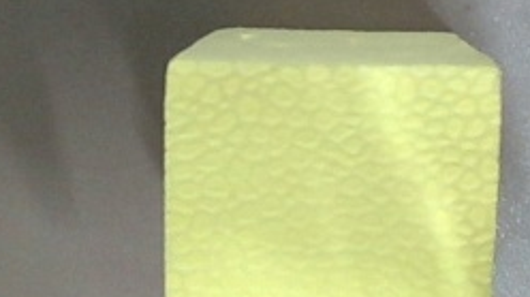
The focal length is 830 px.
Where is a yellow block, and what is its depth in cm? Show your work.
Position in the image: (330, 154)
Endpoints: (166, 202), (495, 208)
Size in the image = √((495 − 166)² + (208 − 202)²) = 329 px
Real size ≈ 5.8 cm
Depth = focal length × real size / size in the image = 830 × 5.8 / 329 = 14.6 cm
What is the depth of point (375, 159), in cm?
14.4
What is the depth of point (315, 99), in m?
0.143
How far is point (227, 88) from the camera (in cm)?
14.3
